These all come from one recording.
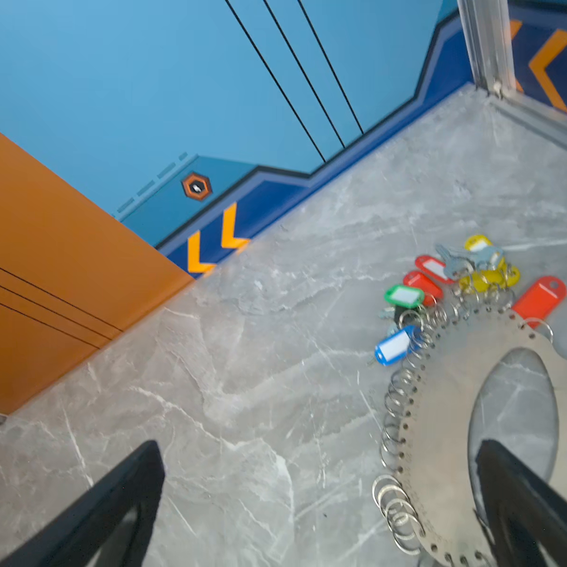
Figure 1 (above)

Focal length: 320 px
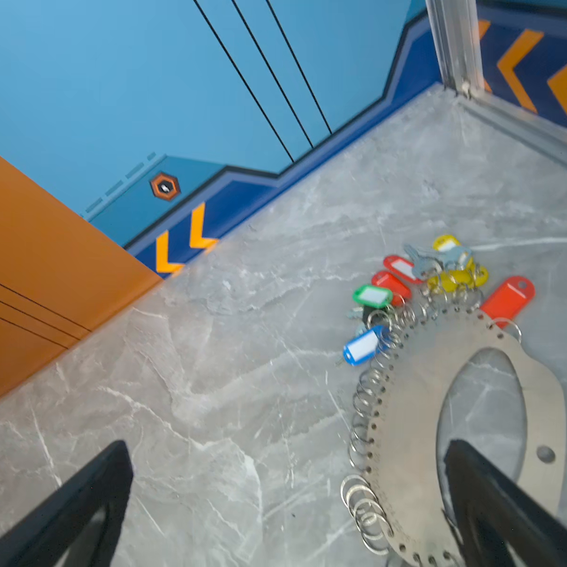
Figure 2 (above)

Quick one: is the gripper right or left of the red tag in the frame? left
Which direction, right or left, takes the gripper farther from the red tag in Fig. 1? left
